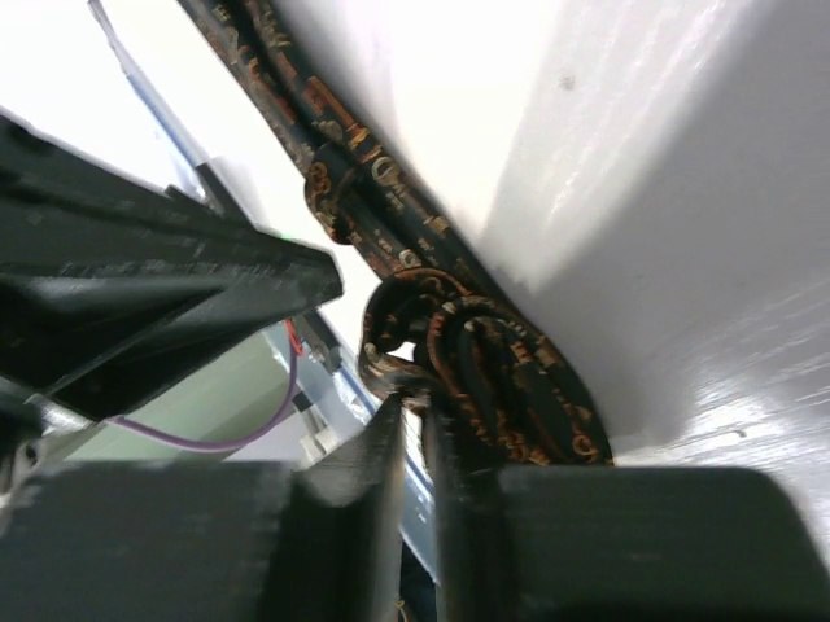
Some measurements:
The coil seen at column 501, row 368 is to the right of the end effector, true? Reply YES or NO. YES
